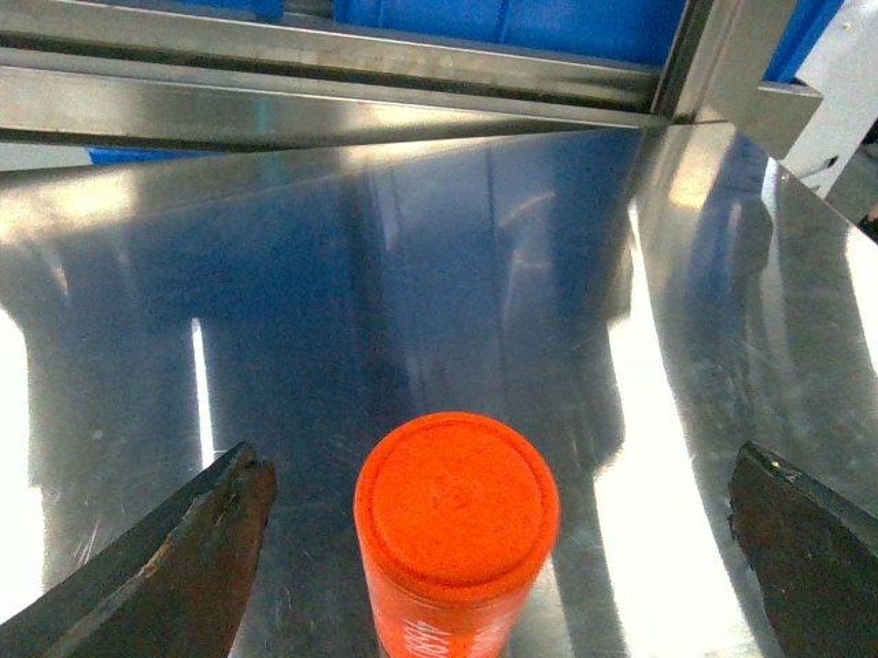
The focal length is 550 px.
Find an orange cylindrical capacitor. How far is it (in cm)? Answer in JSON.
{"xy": [457, 528], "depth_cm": 11.7}
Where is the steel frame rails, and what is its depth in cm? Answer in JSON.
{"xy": [343, 81], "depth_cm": 42.5}
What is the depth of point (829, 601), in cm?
7.7
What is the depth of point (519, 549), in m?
0.12
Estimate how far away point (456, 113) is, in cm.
43.3
